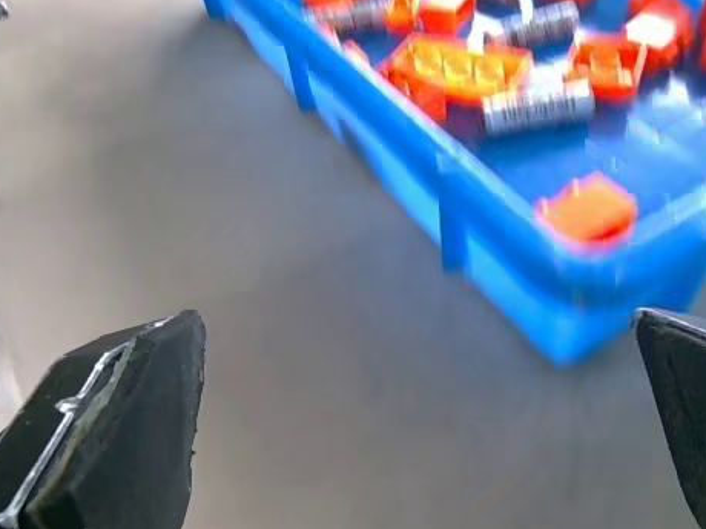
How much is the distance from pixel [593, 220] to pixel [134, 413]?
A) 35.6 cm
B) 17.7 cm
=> B
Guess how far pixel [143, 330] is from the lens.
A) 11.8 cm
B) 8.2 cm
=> B
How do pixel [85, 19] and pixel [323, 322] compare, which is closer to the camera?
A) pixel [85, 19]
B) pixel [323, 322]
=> B
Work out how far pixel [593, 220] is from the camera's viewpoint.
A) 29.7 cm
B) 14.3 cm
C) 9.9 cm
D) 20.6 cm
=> D
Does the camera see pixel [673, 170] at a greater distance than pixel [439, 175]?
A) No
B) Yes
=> B
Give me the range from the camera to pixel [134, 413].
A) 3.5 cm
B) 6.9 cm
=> B
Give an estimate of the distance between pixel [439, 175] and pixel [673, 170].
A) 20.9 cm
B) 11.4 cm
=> B
